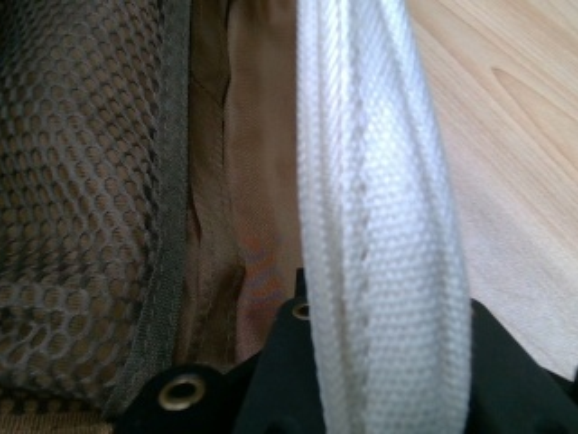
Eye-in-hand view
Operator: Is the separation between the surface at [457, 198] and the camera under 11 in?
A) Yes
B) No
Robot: A
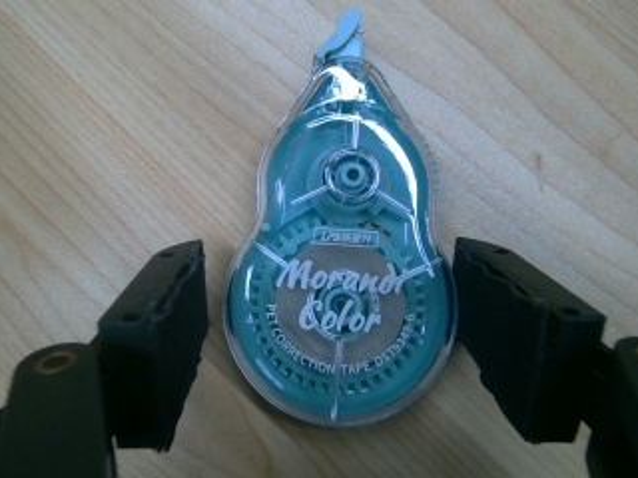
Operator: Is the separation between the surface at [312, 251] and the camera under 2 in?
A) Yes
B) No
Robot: B
